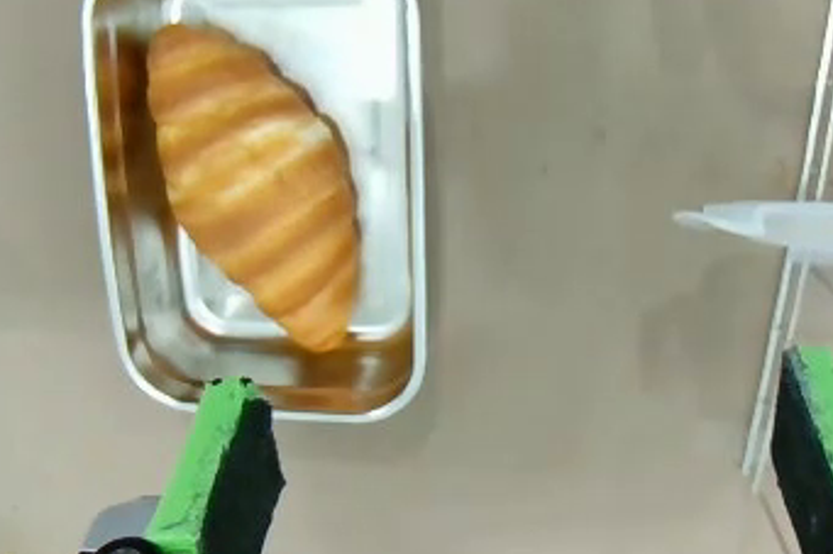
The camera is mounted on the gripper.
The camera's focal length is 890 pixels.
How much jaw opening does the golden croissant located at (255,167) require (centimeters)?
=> 6.8 centimeters
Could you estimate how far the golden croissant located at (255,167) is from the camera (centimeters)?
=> 32.7 centimeters
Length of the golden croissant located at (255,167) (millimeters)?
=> 124 millimeters
